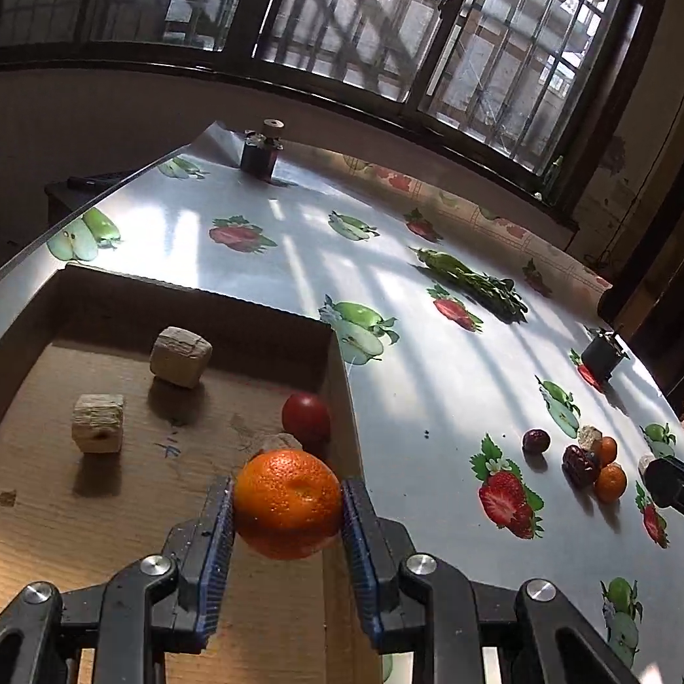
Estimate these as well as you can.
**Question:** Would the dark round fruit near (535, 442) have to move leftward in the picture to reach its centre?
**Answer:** yes

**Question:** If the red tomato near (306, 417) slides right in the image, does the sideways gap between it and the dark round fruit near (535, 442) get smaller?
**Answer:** yes

